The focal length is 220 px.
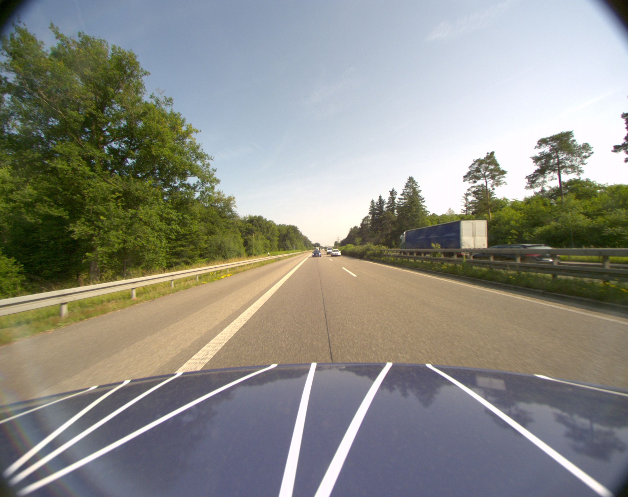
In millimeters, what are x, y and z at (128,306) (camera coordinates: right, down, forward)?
(-5874, 1833, 7026)

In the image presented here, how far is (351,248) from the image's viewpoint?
43.3m

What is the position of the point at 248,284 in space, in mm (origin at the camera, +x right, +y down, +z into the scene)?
(-3336, 1825, 11301)

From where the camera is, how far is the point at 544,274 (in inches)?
294

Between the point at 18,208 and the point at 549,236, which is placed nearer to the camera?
the point at 18,208

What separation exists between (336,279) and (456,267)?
6103 mm

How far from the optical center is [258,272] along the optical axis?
56.4 feet

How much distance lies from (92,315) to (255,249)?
31047 millimetres

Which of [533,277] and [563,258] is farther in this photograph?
[533,277]

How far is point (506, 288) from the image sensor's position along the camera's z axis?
25.9 feet

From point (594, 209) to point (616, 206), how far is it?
67.2 inches

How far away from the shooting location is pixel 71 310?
626 cm

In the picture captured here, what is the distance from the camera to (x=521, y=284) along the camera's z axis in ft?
24.9

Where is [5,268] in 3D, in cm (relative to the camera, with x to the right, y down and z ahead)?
(-1749, 113, 1263)

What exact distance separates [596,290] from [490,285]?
2.70m

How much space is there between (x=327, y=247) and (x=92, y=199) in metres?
55.1

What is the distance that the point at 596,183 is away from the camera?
141 ft

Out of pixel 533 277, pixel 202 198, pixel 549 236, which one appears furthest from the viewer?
pixel 549 236

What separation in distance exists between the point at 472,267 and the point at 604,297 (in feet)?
17.3

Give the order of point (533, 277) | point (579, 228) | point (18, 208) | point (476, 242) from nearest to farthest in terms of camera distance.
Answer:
point (533, 277) < point (18, 208) < point (476, 242) < point (579, 228)

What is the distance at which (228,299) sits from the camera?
7.90 meters

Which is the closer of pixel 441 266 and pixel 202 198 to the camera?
pixel 441 266

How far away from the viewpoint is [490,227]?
19680 millimetres
